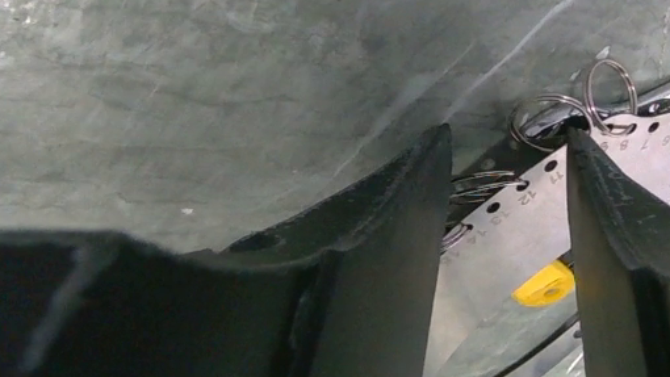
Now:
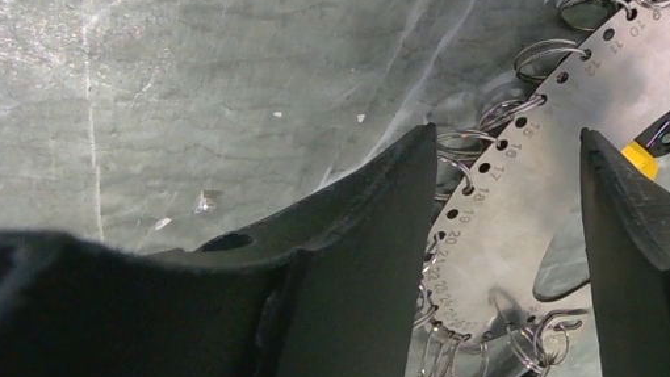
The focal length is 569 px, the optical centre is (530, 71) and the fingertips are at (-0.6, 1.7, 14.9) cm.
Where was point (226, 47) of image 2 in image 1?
[144, 131]
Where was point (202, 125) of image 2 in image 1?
[81, 216]
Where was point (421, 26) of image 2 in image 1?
[385, 134]
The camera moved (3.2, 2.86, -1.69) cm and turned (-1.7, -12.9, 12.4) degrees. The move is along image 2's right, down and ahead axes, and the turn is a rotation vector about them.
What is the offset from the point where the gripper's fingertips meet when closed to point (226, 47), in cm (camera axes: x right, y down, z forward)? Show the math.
Same point in image 1: (144, 131)
Lens distortion: small
With the camera's turn undone = (144, 131) rotated by (1.7, 12.9, -12.4) degrees = (326, 168)
Parallax in y = 168 - 47 = 121 px
Pixels from centre = 168 - 71 = 97 px
Depth = (focal length * move down - pixels from centre * move ahead) / parallax = (569 * 2.86 - 97 * (-1.69)) / 121 = (1627.34 - (-163.93)) / 121 = 1791.27 / 121 = 14.8 cm
Right of the camera = (x - centre x) * depth / focal length = (226 - 530) * 14.8 / 569 = -7.9 cm
Down from the camera = (y - centre y) * depth / focal length = (47 - 71) * 14.8 / 569 = -0.6 cm
From the fingertips = (right, down, depth) - fingertips = (-7.9, -0.6, 14.8) - (-0.6, 1.7, 14.9) = (-7.3, -2.3, -0.1) cm
Is that point where the fingertips would close? no
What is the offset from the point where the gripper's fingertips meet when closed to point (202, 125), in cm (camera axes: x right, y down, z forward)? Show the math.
Same point in image 1: (81, 216)
Lens distortion: small
With the camera's turn undone = (81, 216) rotated by (1.7, 12.9, -12.4) degrees = (294, 249)
Parallax in y = 249 - 125 = 124 px
Pixels from centre = 249 - 71 = 178 px
Depth = (focal length * move down - pixels from centre * move ahead) / parallax = (569 * 2.86 - 178 * (-1.69)) / 124 = (1627.34 - (-300.82)) / 124 = 1928.16 / 124 = 15.5 cm
Right of the camera = (x - centre x) * depth / focal length = (202 - 530) * 15.5 / 569 = -8.9 cm
Down from the camera = (y - centre y) * depth / focal length = (125 - 71) * 15.5 / 569 = 1.5 cm
From the fingertips = (right, down, depth) - fingertips = (-8.9, 1.5, 15.5) - (-0.6, 1.7, 14.9) = (-8.3, -0.2, 0.6) cm
Is that point where the fingertips would close? no
